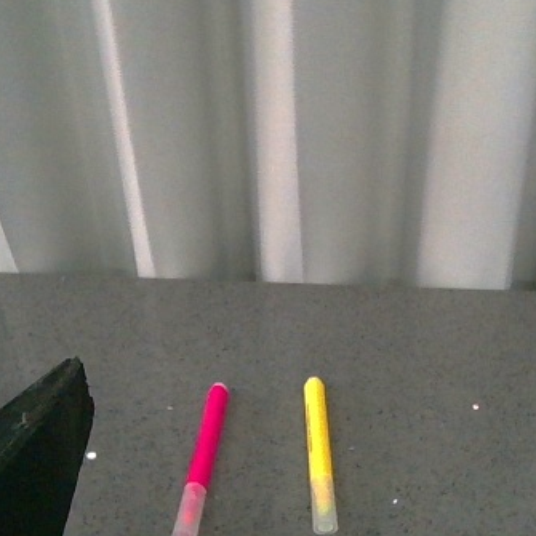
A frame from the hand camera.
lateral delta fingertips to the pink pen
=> Left 6.9 centimetres
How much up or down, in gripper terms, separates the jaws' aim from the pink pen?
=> Down 28.6 centimetres
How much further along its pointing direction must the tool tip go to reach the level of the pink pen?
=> 22.2 centimetres
